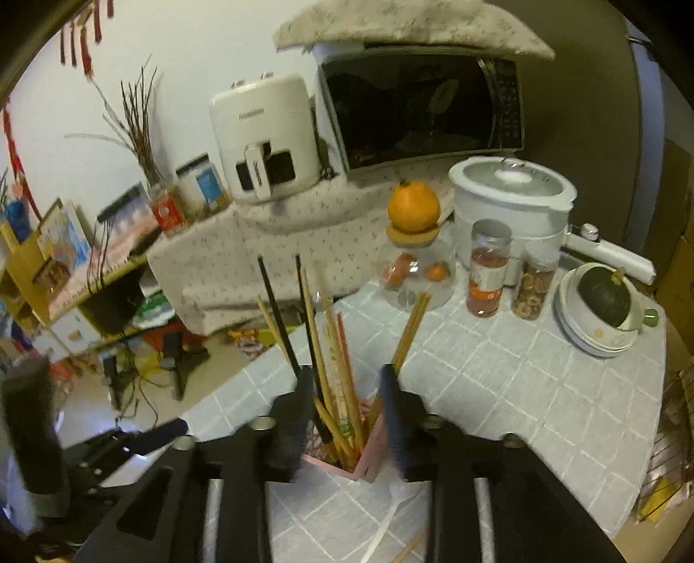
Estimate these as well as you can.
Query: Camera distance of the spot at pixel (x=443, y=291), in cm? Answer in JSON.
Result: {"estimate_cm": 45.1}
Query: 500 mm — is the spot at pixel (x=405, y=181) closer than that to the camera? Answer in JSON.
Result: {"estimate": true}
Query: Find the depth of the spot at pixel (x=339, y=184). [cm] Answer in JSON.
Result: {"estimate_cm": 55.9}
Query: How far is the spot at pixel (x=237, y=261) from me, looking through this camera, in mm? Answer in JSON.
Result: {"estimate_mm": 624}
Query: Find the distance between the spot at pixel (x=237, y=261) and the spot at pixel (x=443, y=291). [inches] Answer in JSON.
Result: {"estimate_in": 19.1}
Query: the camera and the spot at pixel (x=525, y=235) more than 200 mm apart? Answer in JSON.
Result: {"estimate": true}
